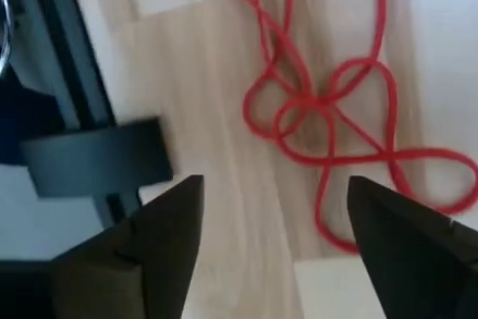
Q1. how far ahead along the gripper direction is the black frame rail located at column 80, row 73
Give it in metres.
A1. approx. 0.029 m

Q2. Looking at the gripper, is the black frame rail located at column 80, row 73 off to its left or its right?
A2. left

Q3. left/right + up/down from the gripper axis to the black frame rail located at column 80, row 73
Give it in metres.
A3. 0.069 m to the left / 0.030 m up

